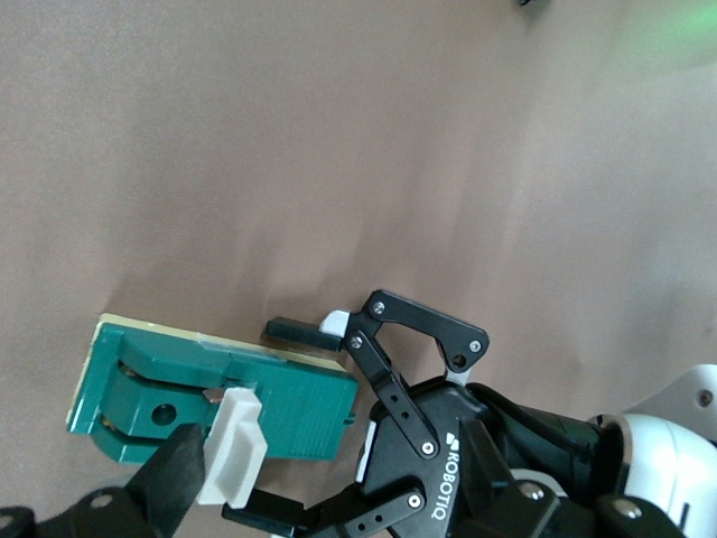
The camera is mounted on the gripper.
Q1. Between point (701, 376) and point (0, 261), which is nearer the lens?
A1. Point (0, 261)

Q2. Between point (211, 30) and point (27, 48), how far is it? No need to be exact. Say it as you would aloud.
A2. Seventy millimetres

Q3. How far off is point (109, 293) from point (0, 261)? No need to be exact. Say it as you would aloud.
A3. Thirty-nine millimetres

